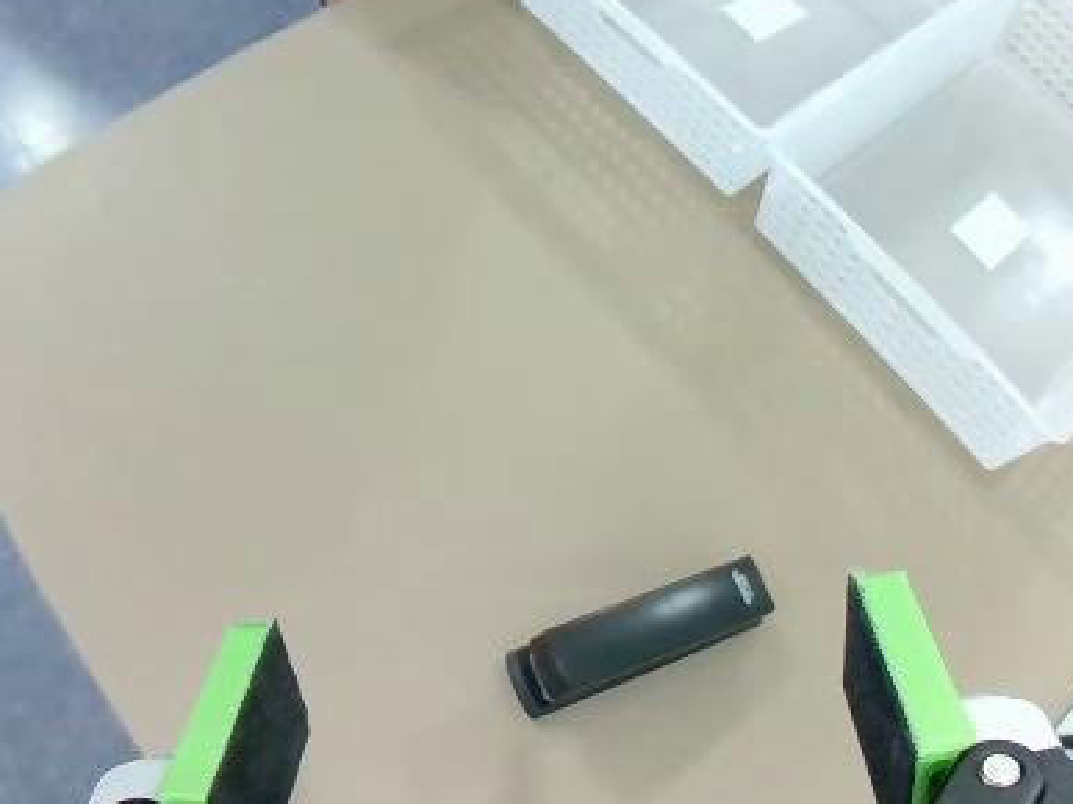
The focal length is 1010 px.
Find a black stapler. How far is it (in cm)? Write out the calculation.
Position in the image: (644, 636)
Endpoints: (515, 685), (761, 583)
Span in pixels = √((761 − 515)² + (685 − 583)²) = 266 px
Physical span ≈ 11.8 cm
Distance from the camera = focal length × physical span ÷ span in pixels = 1010 × 11.8 ÷ 266 = 44.8 cm
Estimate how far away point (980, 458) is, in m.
0.499
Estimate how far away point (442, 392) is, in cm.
50.6
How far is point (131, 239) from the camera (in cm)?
53.6
